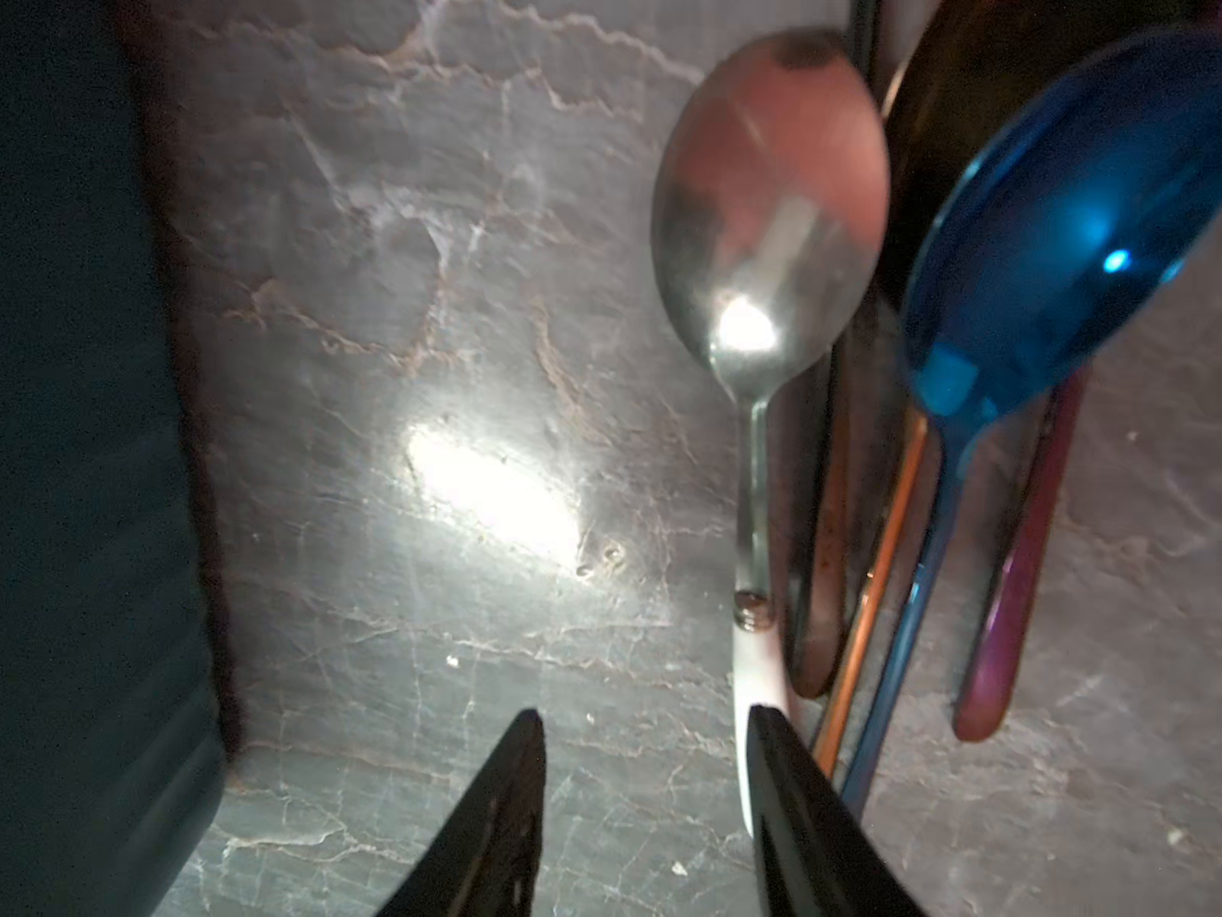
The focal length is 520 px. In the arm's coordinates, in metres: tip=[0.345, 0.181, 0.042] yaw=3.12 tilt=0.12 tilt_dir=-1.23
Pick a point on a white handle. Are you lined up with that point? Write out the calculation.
White handle: at (760, 673)
Where the gripper would land: (653, 625)
Error right in the picture ≈ 0.023 m
Error up in the picture ≈ 0.001 m
Picture right, in the arm's axes = (cos(yaw), sin(yaw)) = (cos(3.12), sin(3.12)) = (-1.000, 0.022)
Picture up, in the arm's axes = (-sin(yaw), cos(yaw)) = (-0.022, -1.000)
Move = error right * picture right + error up * picture up = 0.023 * (-1.000, 0.022) + 0.001 * (-0.022, -1.000) = (-0.023, 0.000) m
New position = tip + move = (0.345, 0.181) + (-0.023, 0.000) = (0.322, 0.181) m
Distance to move = sqrt((-0.023)^2 + 0.000^2) = 0.023 m
Lined up (within 0.02 m)? 0.023 >= 0.02, so no
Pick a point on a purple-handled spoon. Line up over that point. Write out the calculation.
Purple-handled spoon: at (1015, 571)
Where the gripper would land: (653, 625)
Error right in the picture ≈ 0.079 m
Error up in the picture ≈ 0.019 m
Picture right, in the arm's axes = (cos(yaw), sin(yaw)) = (cos(3.12), sin(3.12)) = (-1.000, 0.022)
Picture up, in the arm's axes = (-sin(yaw), cos(yaw)) = (-0.022, -1.000)
Move = error right * picture right + error up * picture up = 0.079 * (-1.000, 0.022) + 0.019 * (-0.022, -1.000) = (-0.079, -0.017) m
New position = tip + move = (0.345, 0.181) + (-0.079, -0.017) = (0.266, 0.164) m
Distance to move = sqrt((-0.079)^2 + (-0.017)^2) = 0.081 m
Lined up already (within 0.02 m)? 0.081 >= 0.02, so no
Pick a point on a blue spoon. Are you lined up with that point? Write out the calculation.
Blue spoon: at (1071, 215)
Where the gripper would land: (653, 625)
Error right in the picture ≈ 0.053 m
Error up in the picture ≈ 0.084 m
Picture right, in the arm's axes = (cos(yaw), sin(yaw)) = (cos(3.12), sin(3.12)) = (-1.000, 0.022)
Picture up, in the arm's axes = (-sin(yaw), cos(yaw)) = (-0.022, -1.000)
Move = error right * picture right + error up * picture up = 0.053 * (-1.000, 0.022) + 0.084 * (-0.022, -1.000) = (-0.055, -0.083) m
New position = tip + move = (0.345, 0.181) + (-0.055, -0.083) = (0.290, 0.098) m
Distance to move = sqrt((-0.055)^2 + (-0.083)^2) = 0.100 m
Lined up (within 0.02 m)? 0.100 >= 0.02, so no
